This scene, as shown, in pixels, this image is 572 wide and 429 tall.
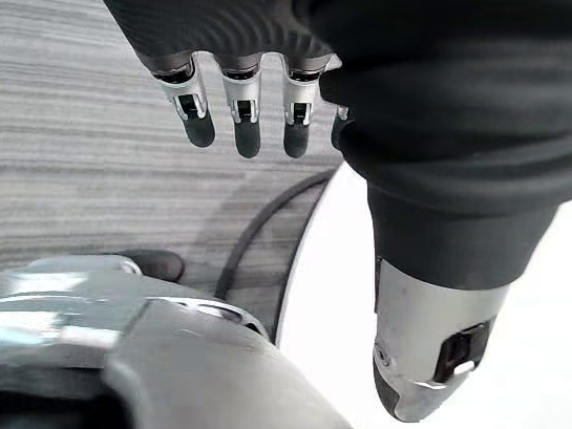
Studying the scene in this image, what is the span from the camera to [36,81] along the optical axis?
0.56 m

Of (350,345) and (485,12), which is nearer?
(485,12)

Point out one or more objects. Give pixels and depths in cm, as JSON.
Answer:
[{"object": "grey floor", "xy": [61, 137], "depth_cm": 55.6}]

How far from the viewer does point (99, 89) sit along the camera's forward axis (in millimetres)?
592

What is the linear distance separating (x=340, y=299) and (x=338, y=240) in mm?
53

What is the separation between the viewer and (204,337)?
16.1 cm

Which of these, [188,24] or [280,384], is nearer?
[188,24]

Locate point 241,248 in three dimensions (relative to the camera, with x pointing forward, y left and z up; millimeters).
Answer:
(611, 86, -66)

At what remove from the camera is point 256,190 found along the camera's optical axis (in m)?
0.65

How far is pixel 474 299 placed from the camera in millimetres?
71

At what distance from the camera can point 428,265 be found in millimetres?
71

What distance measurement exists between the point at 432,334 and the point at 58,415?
128 mm

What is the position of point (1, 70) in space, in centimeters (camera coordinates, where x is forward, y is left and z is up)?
(54.9, 49.1, 24.7)

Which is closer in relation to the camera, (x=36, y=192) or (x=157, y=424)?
(x=157, y=424)

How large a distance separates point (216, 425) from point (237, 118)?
0.14m

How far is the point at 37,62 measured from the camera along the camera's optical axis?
56.9 centimetres

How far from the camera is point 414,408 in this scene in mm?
92

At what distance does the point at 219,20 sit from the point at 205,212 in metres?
0.54
